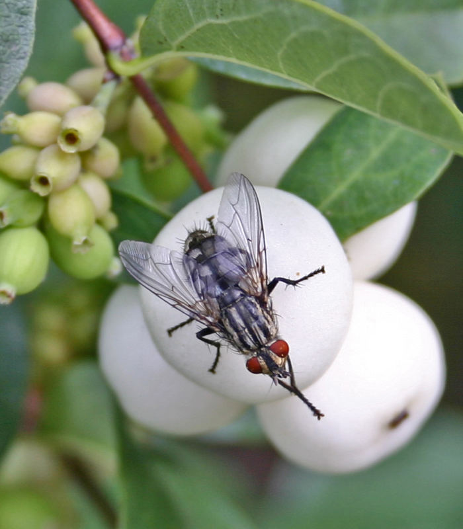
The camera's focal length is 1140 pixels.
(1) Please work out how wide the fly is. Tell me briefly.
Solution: Just about 0.4 inches.
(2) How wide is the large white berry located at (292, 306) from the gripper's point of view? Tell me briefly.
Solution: Around 0.5 inches across.
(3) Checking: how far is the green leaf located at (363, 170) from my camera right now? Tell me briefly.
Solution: Roughly 2.7 inches from the viewpoint.
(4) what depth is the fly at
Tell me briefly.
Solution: 2.6 inches from the camera.
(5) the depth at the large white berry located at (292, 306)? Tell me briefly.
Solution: 2.5 inches.
